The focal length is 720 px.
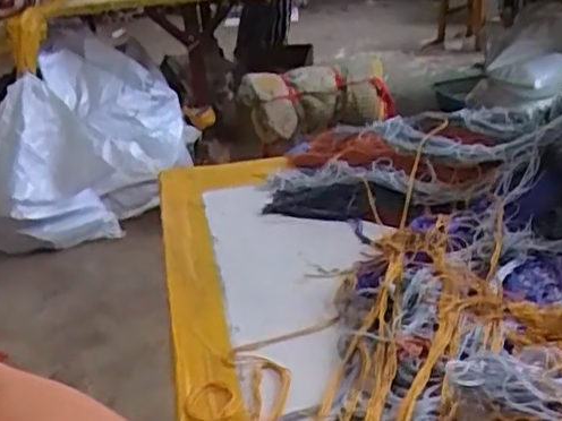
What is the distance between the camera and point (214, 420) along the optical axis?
49.4 cm

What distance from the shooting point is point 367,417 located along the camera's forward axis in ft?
1.561

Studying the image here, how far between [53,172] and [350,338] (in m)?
1.793

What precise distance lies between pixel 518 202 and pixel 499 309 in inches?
5.72

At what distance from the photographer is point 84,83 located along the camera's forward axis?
2.415 meters

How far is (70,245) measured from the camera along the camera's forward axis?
2.255 m

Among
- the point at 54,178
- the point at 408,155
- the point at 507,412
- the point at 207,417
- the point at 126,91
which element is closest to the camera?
the point at 507,412

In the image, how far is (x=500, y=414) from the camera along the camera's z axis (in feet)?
1.323

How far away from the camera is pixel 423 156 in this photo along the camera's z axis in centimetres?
79.4

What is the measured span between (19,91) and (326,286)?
1.713 metres

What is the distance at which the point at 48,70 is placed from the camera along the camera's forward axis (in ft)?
7.538

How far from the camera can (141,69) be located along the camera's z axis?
2.494m

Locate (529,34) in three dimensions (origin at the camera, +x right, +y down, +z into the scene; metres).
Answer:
(0.858, -0.608, 2.464)

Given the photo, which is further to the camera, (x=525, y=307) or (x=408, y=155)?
(x=408, y=155)

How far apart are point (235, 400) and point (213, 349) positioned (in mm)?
69

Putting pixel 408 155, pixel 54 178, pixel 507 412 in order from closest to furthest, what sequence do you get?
pixel 507 412
pixel 408 155
pixel 54 178

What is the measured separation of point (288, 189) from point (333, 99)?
3.639 feet

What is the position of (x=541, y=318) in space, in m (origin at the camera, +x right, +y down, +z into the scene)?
(0.191, 0.079, 0.523)

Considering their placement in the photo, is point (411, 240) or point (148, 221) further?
point (148, 221)

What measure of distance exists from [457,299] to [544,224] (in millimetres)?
149

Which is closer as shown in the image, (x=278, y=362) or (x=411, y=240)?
(x=278, y=362)

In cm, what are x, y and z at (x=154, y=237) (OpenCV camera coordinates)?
(-36.9, 7.8, 211.2)

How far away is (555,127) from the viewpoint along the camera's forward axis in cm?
64.3
